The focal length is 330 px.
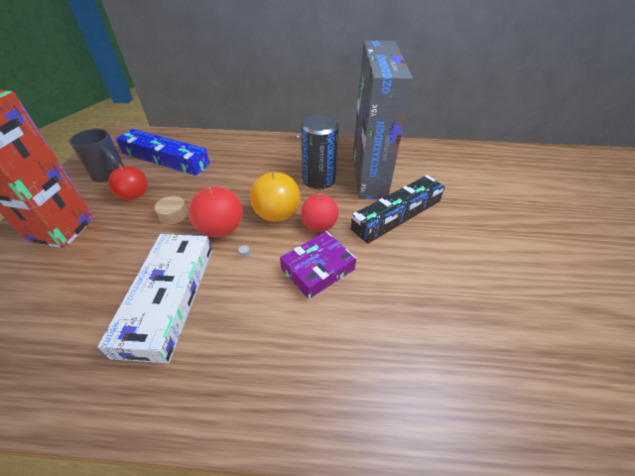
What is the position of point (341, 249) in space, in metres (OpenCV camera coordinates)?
(0.036, 0.017, 0.490)

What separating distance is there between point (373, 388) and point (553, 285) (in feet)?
1.036

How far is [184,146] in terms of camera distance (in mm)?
669

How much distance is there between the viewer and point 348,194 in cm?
62.5

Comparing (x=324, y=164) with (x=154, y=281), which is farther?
(x=324, y=164)

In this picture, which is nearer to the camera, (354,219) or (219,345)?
(219,345)

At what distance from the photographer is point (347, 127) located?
97.4cm

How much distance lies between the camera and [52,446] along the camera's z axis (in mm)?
337

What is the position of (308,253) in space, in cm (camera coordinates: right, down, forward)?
(-1.4, 2.3, 48.4)

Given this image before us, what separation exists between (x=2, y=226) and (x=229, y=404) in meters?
0.517

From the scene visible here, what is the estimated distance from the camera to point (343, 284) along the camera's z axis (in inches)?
18.95

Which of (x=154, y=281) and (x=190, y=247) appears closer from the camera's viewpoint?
(x=154, y=281)

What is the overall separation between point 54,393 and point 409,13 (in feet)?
3.098

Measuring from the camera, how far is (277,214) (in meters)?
0.531

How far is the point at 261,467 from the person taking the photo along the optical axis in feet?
1.070

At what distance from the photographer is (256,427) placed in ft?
1.150

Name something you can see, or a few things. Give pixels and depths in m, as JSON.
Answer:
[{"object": "cylinder", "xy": [171, 209], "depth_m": 0.556}, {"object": "box", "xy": [379, 116], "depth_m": 0.500}]

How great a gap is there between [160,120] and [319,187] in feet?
2.177
